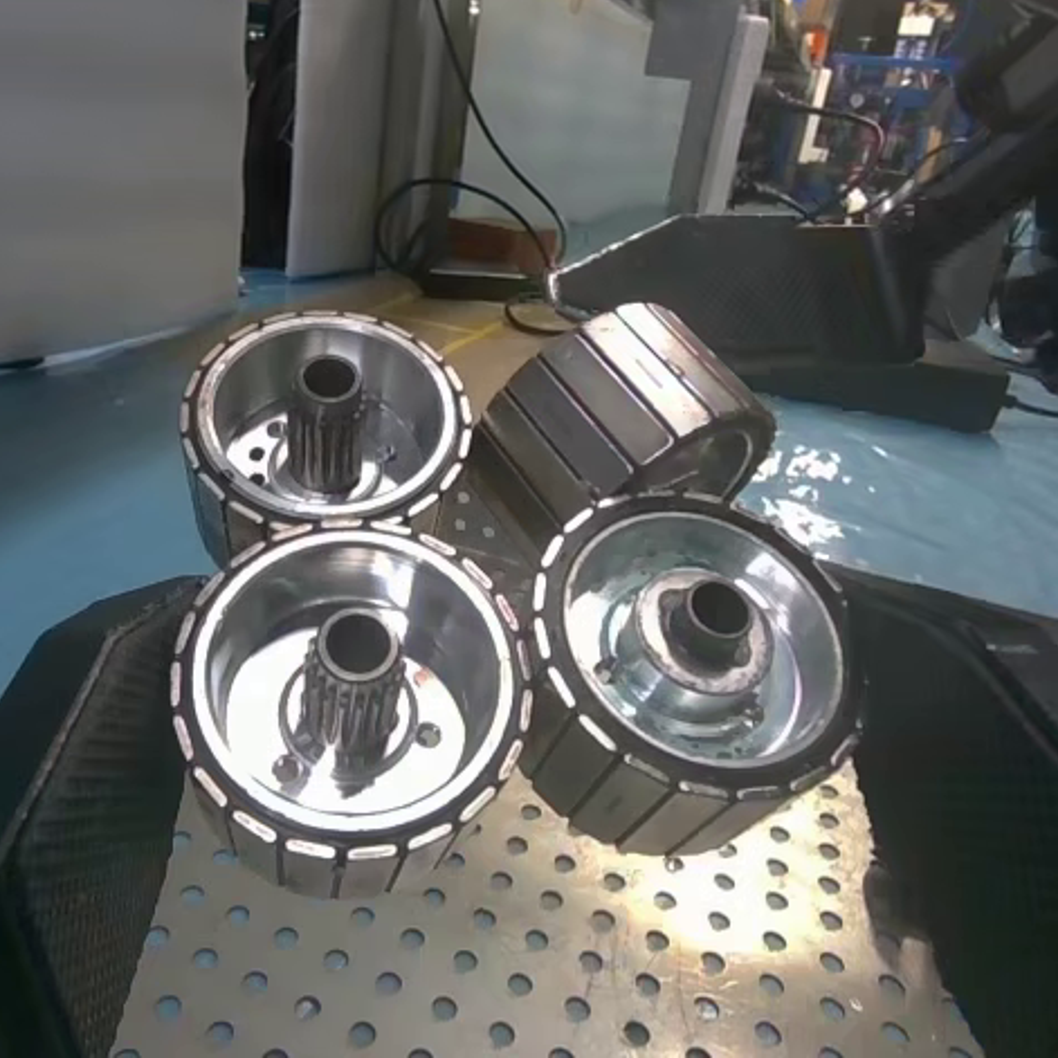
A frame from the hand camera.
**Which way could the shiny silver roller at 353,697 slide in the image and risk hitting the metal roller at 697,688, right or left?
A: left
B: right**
B: right

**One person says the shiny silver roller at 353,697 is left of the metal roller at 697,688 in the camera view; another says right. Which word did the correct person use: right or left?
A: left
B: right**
A: left

